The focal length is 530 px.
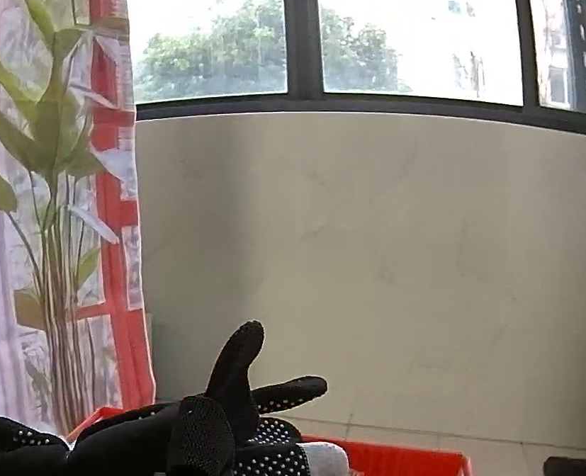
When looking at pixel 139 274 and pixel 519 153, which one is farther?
pixel 519 153

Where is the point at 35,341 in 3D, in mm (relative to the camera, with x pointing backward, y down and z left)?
(-667, 136, 360)

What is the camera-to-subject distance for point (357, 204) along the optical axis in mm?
1593

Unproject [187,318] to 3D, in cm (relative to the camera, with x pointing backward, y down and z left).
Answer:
(-175.0, 27.1, 35.7)

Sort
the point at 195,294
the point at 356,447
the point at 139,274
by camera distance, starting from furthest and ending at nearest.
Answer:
the point at 195,294
the point at 139,274
the point at 356,447

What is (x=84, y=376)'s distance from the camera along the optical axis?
2.486ft

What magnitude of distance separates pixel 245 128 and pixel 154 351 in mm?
837

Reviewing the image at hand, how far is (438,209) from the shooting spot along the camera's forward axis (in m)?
1.545

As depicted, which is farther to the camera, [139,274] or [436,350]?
[436,350]

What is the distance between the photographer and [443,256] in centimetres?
155.8

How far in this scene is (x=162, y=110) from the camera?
1.760m

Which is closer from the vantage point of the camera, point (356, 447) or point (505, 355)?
point (356, 447)

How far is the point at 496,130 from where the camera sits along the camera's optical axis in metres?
1.481

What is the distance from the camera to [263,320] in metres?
1.698

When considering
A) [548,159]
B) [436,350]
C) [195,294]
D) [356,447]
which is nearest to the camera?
[356,447]

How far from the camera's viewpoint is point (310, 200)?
5.306 ft

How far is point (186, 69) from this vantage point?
1.800 metres

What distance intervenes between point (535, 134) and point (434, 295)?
59.5 cm

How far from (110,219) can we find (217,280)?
905 mm

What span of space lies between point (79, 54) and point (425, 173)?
1072 mm

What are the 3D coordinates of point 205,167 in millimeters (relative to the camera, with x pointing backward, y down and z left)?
(-1670, -229, 270)

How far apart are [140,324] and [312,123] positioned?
2.996 ft

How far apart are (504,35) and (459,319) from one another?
94.2 centimetres
